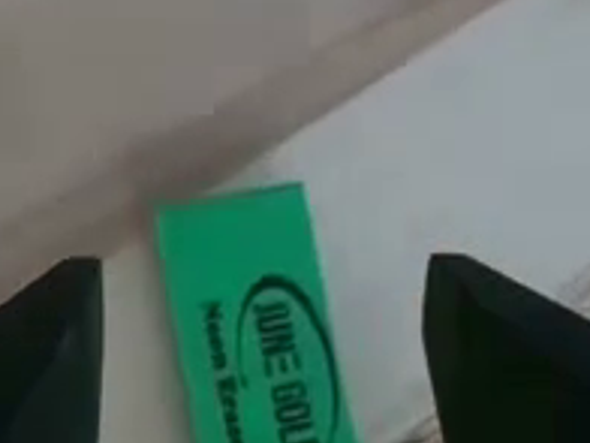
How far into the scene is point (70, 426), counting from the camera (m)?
0.086 meters from the camera.
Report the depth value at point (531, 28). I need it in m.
Roughly 0.141 meters from the viewpoint.
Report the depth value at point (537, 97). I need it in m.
Roughly 0.141 meters from the viewpoint.
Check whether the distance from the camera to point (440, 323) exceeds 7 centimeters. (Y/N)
Y
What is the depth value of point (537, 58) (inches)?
Somewhere near 5.5 inches.
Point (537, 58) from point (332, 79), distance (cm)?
About 3.0 centimeters, straight-line.
